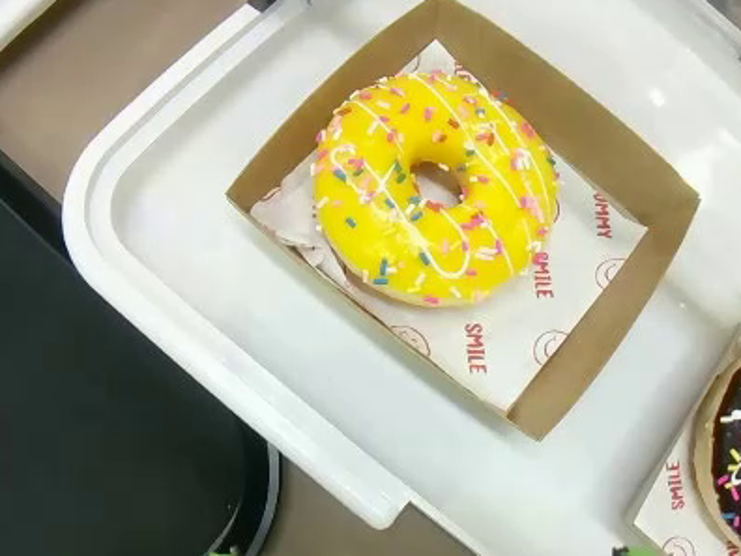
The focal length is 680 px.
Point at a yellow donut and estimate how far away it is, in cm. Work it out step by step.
Pixel: (421, 249)
Edges: (357, 91), (506, 282)
Apparent size = sqrt((506 - 357)^2 + (282 - 91)^2) = 242 px
Physical size: about 9.0 cm
Depth = focal length * physical size / apparent size = 680 * 9.0 / 242 = 25.3 cm
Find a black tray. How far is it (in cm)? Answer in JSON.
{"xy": [21, 482], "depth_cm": 23.3}
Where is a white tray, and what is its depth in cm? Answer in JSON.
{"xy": [159, 240], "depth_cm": 24.5}
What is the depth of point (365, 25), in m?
0.282
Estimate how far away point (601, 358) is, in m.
0.245
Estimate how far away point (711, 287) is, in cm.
28.6
